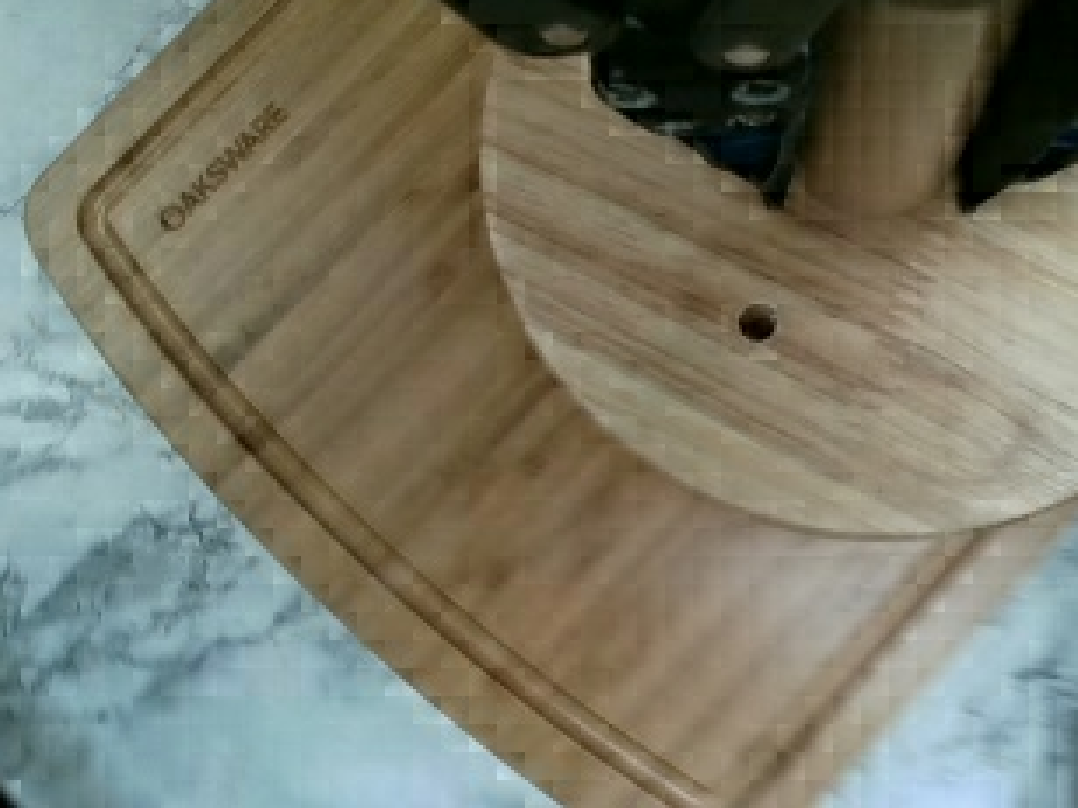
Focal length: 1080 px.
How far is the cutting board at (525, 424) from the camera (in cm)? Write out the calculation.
Real size ≈ 29.1 cm
Edges: (114, 107), (895, 710)
Apparent size = √((895 − 114)² + (710 − 107)²) = 987 px
Depth = focal length × real size / apparent size = 1080 × 29.1 / 987 = 31.8 cm
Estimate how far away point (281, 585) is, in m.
0.33
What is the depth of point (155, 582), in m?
0.33
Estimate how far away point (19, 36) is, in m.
0.35
